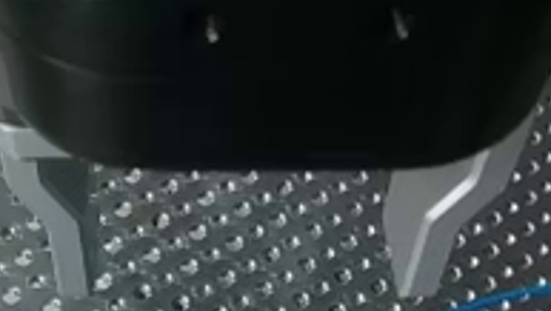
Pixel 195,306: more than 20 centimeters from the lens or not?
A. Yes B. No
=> A
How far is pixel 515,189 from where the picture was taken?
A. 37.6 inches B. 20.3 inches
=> B
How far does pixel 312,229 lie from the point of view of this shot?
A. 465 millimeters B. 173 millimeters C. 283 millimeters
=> A
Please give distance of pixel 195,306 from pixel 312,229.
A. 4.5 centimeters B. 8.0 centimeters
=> B
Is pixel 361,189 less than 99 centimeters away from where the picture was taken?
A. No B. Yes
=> B
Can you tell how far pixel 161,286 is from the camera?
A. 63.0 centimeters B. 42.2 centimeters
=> B
